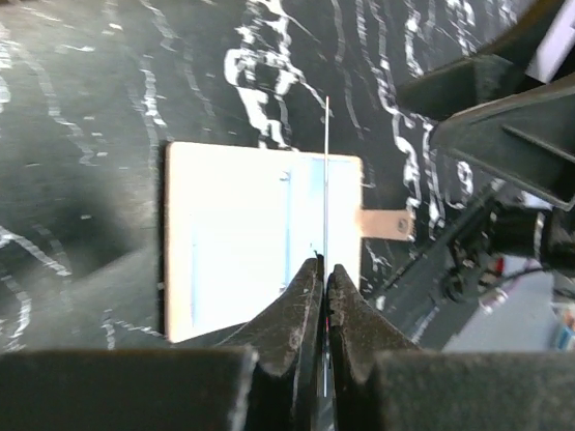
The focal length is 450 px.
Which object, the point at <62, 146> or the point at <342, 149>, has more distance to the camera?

Of the point at <62, 146> and the point at <342, 149>, the one sitting further away is the point at <342, 149>.

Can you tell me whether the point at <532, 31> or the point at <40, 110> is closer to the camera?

In the comparison between the point at <532, 31> and the point at <40, 110>, the closer to the camera is the point at <40, 110>.

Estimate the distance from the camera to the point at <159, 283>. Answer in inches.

In this image, the depth of the point at <159, 283> is roughly 9.4 inches.

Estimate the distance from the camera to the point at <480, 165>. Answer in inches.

Relative to the camera, the point at <480, 165> sits at a depth of 8.6 inches.

